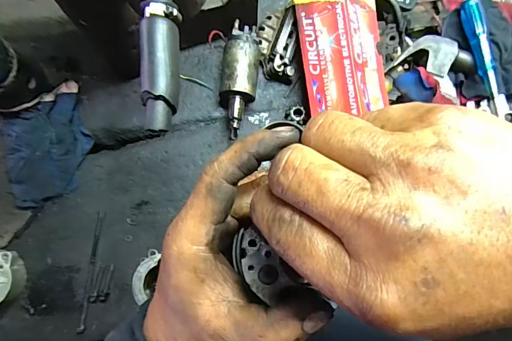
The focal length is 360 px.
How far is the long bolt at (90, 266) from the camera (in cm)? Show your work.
Edge pixels: (101, 213), (80, 334)
True size ≈ 17.1 cm
Size in the image = √((101 - 80)² + (334 - 213)²) = 123 px
Distance = focal length × true size / size in the image = 360 × 17.1 / 123 = 50.0 cm
